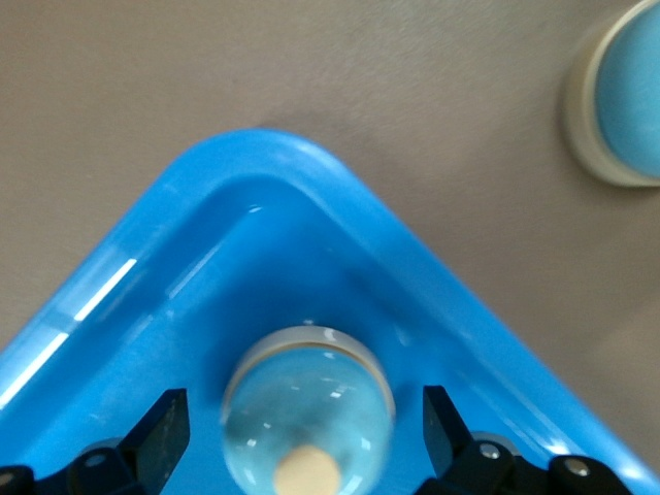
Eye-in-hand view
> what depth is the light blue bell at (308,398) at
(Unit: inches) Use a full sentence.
Along the camera's viewing axis, the light blue bell at (308,398) is 4.8 in out.
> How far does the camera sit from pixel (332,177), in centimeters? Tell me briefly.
The z-distance from the camera to pixel (332,177) is 11.3 cm.
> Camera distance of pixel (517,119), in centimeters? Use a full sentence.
In this image, the depth of pixel (517,119) is roughly 14.8 cm.
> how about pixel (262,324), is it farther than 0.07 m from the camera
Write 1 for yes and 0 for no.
1
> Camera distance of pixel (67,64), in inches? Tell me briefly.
The depth of pixel (67,64) is 5.4 in.
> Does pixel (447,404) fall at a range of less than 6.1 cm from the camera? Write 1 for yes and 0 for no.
0
